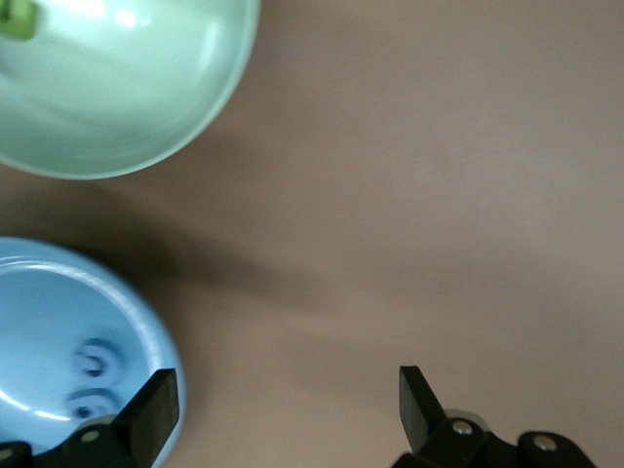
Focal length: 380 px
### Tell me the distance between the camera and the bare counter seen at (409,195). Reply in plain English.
The bare counter seen at (409,195) sits 0.244 m from the camera.

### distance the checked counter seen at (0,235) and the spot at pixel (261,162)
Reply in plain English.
I can't tell, because I don't see any checked counter.

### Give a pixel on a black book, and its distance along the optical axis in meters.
I can't tell, because I don't see any black book.

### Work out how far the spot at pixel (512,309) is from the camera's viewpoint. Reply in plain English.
The camera is separated from the spot at pixel (512,309) by 0.263 m.

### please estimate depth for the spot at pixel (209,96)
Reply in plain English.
The image puts the spot at pixel (209,96) at a depth of 0.217 m.

